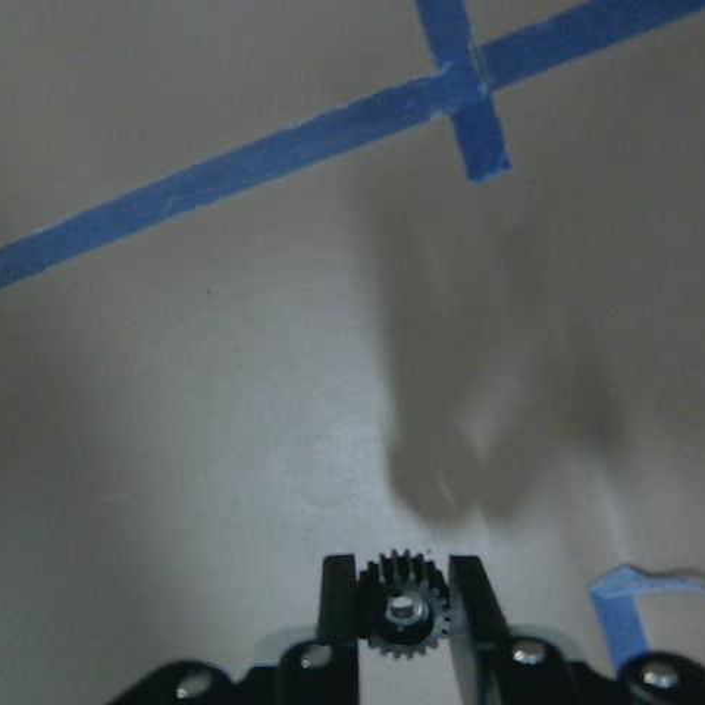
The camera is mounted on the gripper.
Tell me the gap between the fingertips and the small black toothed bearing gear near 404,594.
3 millimetres

